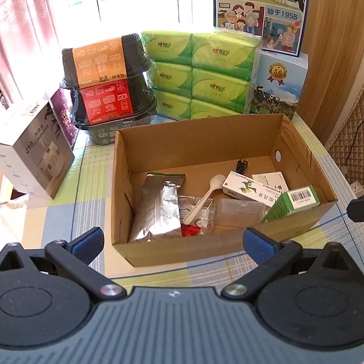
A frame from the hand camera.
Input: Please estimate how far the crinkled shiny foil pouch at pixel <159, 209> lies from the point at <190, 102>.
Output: 11.5 inches
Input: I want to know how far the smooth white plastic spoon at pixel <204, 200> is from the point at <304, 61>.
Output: 16.7 inches
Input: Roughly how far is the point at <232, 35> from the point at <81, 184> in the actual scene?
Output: 18.0 inches
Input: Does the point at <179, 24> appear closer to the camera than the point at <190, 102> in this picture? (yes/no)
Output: yes
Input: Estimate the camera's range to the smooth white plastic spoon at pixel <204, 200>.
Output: 15.1 inches
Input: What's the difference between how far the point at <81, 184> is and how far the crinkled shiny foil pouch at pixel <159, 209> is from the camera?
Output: 4.4 inches
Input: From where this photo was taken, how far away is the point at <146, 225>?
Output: 12.8 inches
